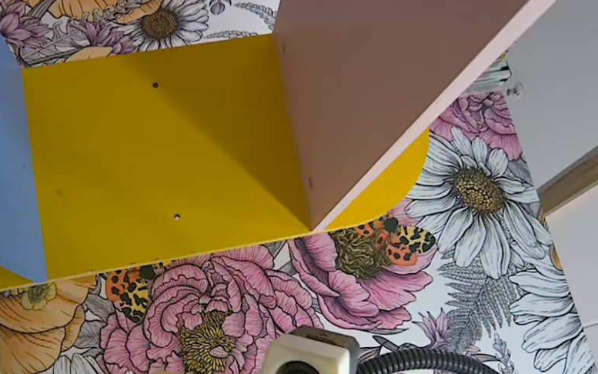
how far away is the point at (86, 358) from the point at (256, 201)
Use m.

About 0.450 metres apart.

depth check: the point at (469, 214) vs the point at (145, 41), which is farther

That's the point at (469, 214).

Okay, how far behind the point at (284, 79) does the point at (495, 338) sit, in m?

My estimate is 0.362 metres.

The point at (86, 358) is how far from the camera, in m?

Roughly 0.755 metres.

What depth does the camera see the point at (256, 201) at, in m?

Roughly 0.509 metres.

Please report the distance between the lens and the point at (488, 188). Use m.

I'd estimate 1.006 metres.

